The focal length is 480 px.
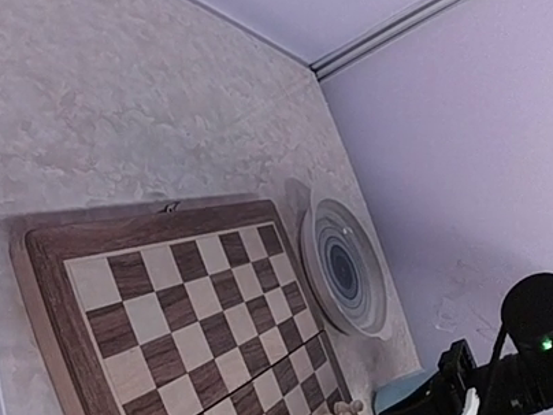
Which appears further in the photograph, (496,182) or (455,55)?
(455,55)

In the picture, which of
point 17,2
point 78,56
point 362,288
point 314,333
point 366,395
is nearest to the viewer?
point 17,2

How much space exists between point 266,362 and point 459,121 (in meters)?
0.609

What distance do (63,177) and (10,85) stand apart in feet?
0.264

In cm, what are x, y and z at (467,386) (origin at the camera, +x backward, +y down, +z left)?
(-36.8, 15.0, -16.3)

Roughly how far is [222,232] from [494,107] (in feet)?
1.958

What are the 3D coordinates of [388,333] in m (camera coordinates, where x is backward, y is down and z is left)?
(-0.615, 0.165, -0.149)

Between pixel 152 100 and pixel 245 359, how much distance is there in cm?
25.2

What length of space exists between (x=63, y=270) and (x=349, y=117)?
747 millimetres

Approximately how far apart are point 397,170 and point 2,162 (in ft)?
2.337

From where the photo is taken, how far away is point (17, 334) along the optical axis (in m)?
0.245

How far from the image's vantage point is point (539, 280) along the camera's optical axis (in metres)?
0.318

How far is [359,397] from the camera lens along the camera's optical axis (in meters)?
0.535

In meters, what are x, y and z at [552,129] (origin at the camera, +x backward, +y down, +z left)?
(-0.719, -0.132, -0.465)

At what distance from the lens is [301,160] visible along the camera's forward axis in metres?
0.666

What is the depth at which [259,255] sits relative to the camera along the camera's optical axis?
17.40 inches

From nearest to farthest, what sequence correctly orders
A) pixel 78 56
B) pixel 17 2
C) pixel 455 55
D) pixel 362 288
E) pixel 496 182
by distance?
pixel 17 2 → pixel 78 56 → pixel 362 288 → pixel 496 182 → pixel 455 55

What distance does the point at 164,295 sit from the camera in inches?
12.76

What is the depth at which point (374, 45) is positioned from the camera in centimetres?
89.1

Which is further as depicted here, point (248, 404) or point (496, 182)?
point (496, 182)

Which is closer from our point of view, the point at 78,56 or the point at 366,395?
the point at 78,56

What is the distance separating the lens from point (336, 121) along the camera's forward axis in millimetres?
943

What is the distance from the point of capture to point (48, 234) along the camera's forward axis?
26.5cm
